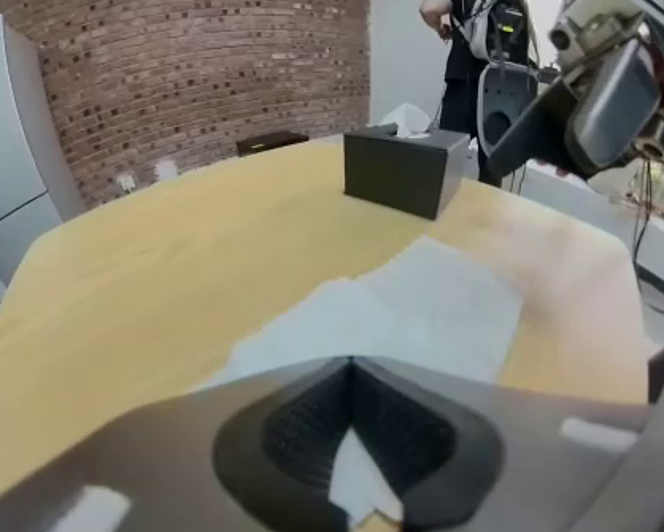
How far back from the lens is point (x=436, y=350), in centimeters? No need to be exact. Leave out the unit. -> 12
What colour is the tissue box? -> Dark grey or black
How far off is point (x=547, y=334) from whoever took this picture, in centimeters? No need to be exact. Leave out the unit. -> 11
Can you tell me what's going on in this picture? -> A gripper reaches over a table with white tissue spread on it and a tissue box nearby, while someone stands in the background.
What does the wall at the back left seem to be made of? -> Brick
